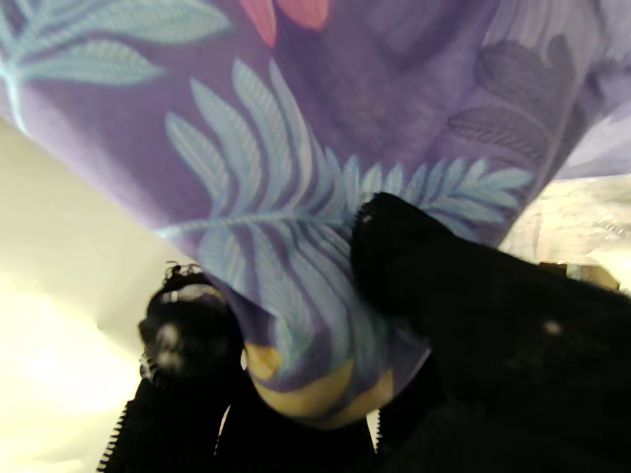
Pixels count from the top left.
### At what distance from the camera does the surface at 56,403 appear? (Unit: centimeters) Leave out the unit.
50.8

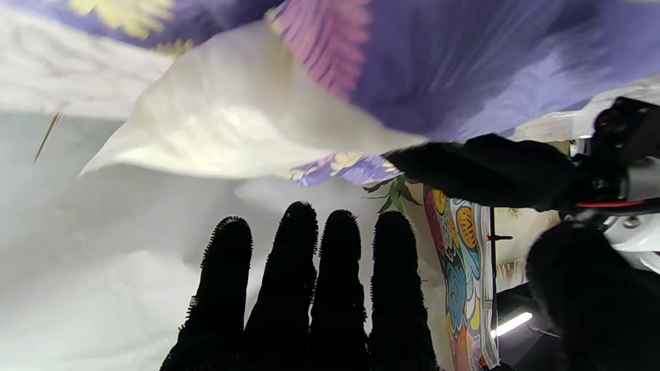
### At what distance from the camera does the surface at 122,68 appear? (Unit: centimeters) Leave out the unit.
26.9

